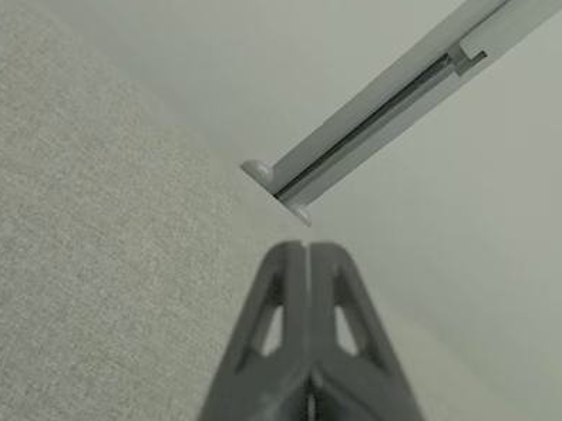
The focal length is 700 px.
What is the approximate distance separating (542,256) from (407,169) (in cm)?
20.8

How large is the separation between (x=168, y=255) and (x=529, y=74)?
21.05 inches

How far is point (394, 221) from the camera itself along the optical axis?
0.828 meters

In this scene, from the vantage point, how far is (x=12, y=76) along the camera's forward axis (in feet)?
1.075

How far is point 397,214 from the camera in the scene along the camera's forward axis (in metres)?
0.824

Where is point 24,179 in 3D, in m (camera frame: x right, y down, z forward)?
(-0.101, -0.012, 0.283)

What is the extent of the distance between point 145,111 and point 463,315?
61.0cm

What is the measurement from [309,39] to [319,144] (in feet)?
0.409

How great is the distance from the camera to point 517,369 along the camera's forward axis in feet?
3.062

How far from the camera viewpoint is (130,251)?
303mm

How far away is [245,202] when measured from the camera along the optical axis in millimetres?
427

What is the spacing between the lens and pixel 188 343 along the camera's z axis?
11.45 inches

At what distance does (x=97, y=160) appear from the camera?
0.331 metres

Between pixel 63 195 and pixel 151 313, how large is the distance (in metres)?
0.061

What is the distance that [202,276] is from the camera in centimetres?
33.2

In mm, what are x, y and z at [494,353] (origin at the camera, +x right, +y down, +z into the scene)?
(287, 193, 922)

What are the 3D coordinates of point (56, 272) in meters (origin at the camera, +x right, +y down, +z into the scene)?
(-0.082, 0.023, 0.262)
